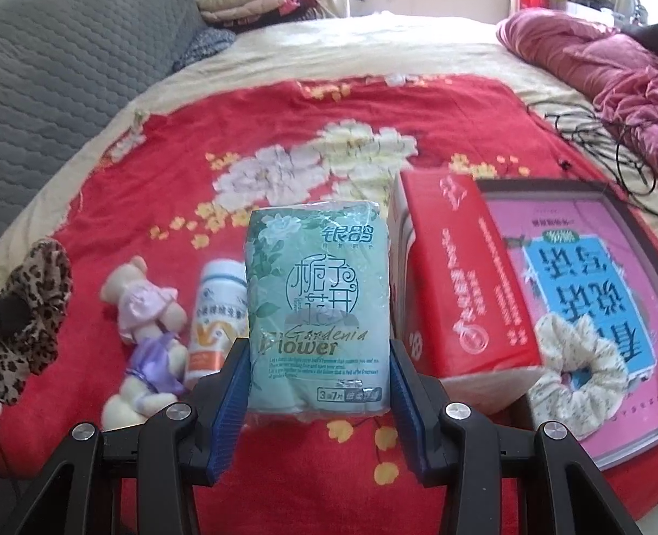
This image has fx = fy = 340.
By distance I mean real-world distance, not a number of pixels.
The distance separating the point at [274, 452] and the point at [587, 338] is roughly 9.5 in.
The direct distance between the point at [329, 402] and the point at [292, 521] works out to 5.4 in.
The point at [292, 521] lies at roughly 6.7 in from the camera.
